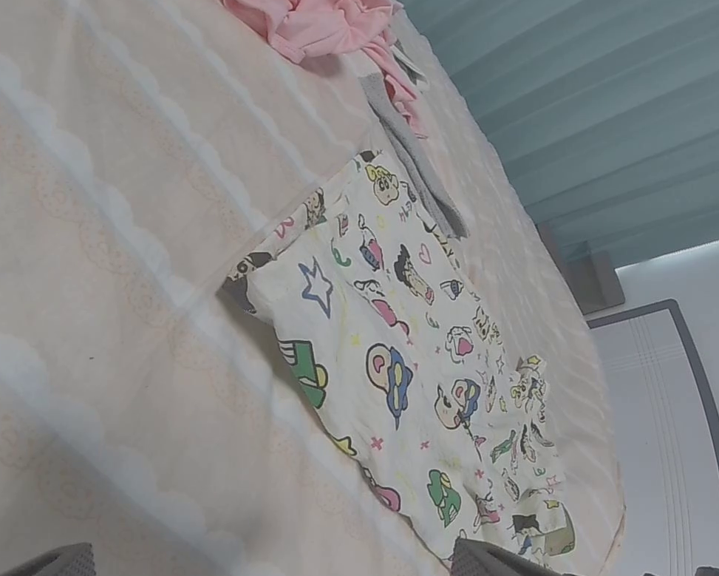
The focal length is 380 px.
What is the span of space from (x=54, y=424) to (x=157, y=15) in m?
0.272

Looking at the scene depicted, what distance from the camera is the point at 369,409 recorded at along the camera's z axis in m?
0.207

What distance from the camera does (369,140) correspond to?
15.84 inches

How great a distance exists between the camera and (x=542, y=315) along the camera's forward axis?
955 millimetres

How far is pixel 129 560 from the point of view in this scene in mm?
100

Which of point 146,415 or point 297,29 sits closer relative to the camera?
point 146,415

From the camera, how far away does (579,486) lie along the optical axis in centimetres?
67.2

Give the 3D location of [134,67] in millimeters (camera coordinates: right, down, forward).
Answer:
(-121, -135, 186)

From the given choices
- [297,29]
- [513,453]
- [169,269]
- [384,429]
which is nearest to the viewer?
[169,269]

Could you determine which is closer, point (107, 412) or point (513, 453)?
point (107, 412)

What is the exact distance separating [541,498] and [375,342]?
1.311 feet

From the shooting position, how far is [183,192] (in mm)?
185

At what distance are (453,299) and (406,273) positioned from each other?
0.093m

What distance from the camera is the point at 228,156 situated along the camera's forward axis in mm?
224

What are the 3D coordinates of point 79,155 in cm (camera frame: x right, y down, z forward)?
(-12.0, -6.5, 14.1)

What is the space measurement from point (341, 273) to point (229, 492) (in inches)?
5.56

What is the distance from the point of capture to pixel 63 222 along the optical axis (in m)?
0.126

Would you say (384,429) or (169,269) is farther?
(384,429)

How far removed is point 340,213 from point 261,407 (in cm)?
16.6

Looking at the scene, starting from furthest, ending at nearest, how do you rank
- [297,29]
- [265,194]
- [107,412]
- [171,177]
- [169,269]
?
[297,29], [265,194], [171,177], [169,269], [107,412]

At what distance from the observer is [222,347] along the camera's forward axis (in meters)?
0.170

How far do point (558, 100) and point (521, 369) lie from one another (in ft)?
4.089

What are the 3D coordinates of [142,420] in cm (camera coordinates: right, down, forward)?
(-8.3, 4.9, 12.5)
